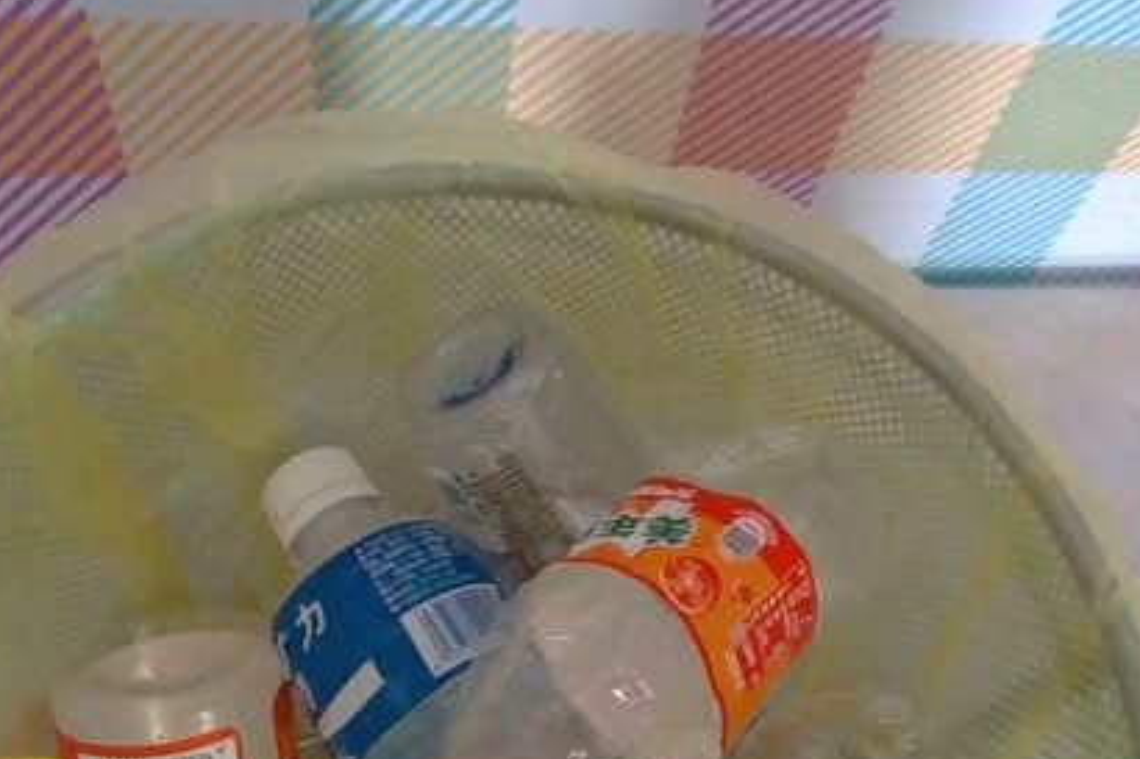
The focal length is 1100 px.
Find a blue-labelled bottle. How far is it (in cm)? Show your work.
Position in the image: (390, 615)
Edge pixels: (283, 661), (482, 556)
Size in the image = √((482 - 283)² + (661 - 556)²) = 225 px
Actual size ≈ 5.7 cm
Distance = focal length · actual size / size in the image = 1100 · 5.7 / 225 = 27.9 cm
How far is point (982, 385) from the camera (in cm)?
25.7
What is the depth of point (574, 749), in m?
0.226
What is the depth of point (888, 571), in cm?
29.5
